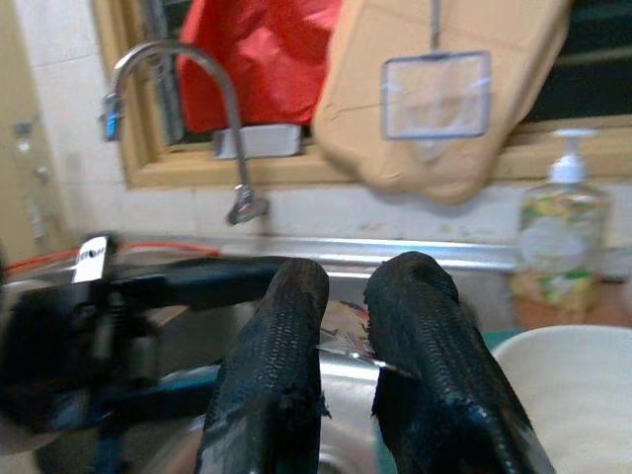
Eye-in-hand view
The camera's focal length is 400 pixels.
depth to the spot at (x=323, y=212) (metres) ... 0.64
the spot at (x=526, y=38) observed depth (metres) ... 0.49
real distance the spot at (x=316, y=158) to the spot at (x=165, y=80) (metres) ... 0.35
further back: the spot at (x=316, y=158) or the spot at (x=165, y=80) ... spot at (x=165, y=80)
the spot at (x=82, y=126) observed depth (metres) ... 0.79
Distance (the spot at (x=82, y=126), the spot at (x=323, y=212)) (metres) ... 0.53
distance from camera to the spot at (x=301, y=162) (metres) ... 0.65
